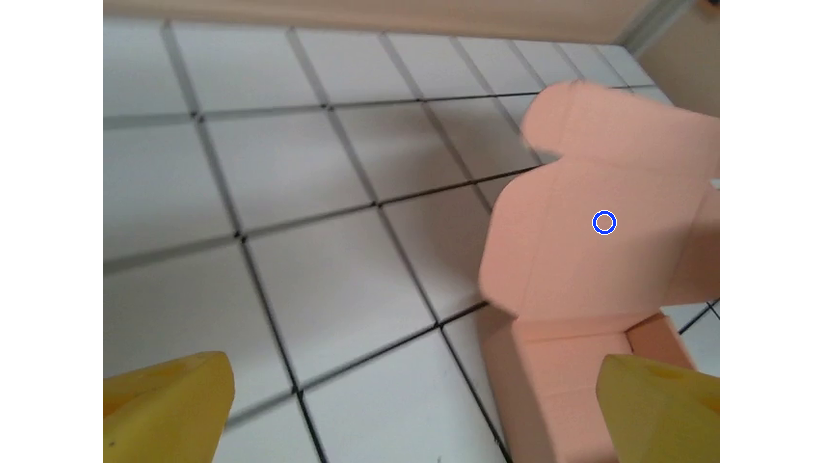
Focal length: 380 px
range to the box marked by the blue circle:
23.9 centimetres
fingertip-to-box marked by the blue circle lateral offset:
12.1 centimetres to the right
